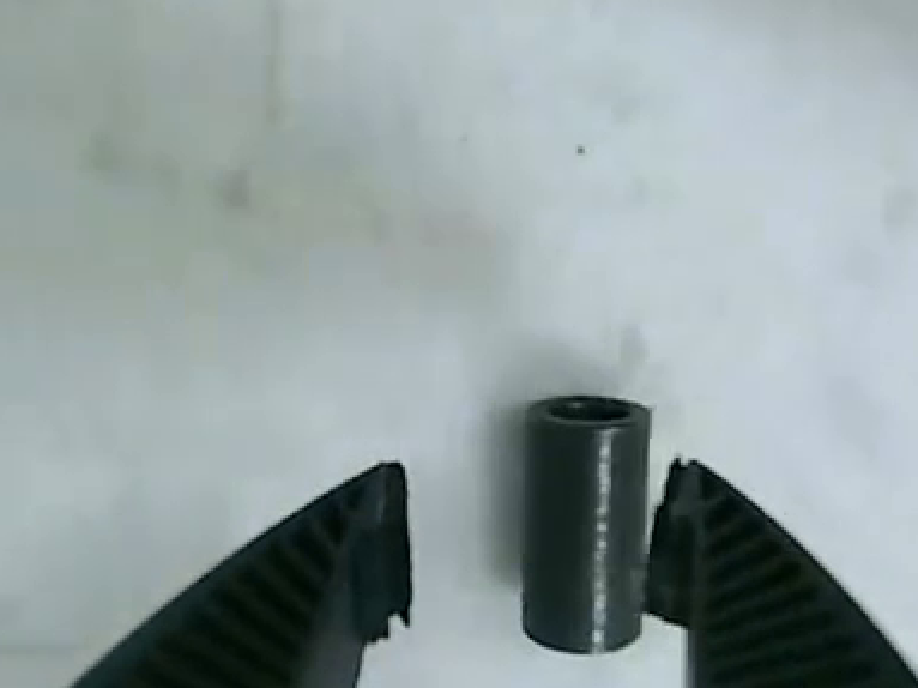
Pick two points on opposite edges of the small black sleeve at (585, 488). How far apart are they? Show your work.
True span ~ 3.7 cm
Edge pixels: (583, 653), (587, 397)
Apparent span = sqrt((587 - 583)**2 + (653 - 397)**2) = 256 px
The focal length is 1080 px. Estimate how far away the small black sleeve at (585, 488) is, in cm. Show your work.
Distance = focal length * true span / apparent span = 1080 * 3.7 / 256 = 15.6 cm
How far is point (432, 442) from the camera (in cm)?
16.5
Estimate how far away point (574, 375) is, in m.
0.16
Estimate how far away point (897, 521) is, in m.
0.17
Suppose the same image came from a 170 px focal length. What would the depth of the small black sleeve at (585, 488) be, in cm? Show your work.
Distance = focal length * true span / apparent span = 170 * 3.7 / 256 = 2.5 cm
